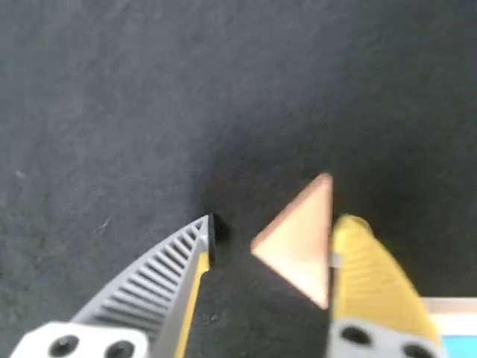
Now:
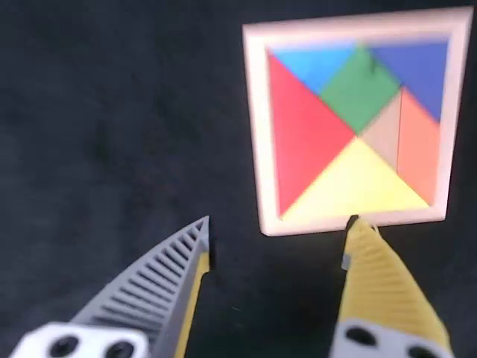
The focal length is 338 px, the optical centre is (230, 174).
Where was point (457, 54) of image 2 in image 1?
out of view
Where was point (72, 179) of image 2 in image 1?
out of view
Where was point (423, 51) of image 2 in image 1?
out of view
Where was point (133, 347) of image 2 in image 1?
on the gripper
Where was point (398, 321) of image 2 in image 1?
on the gripper
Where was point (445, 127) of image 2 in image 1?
out of view
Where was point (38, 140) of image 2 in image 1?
out of view
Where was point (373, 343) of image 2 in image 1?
on the gripper
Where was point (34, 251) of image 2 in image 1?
out of view
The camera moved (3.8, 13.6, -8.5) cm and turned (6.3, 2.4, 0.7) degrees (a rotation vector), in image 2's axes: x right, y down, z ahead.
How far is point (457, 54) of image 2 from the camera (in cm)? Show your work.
Same point in image 1: out of view, so can't triangulate
Depth by eye: about 19.7 cm
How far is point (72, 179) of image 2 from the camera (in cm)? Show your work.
Same point in image 1: out of view, so can't triangulate
Depth by eye: about 21.4 cm
